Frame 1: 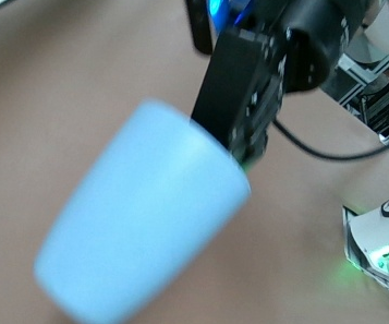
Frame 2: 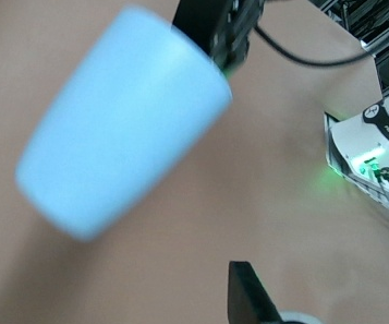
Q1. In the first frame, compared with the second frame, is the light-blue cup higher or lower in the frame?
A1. lower

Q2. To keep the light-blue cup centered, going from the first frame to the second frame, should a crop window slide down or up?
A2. up

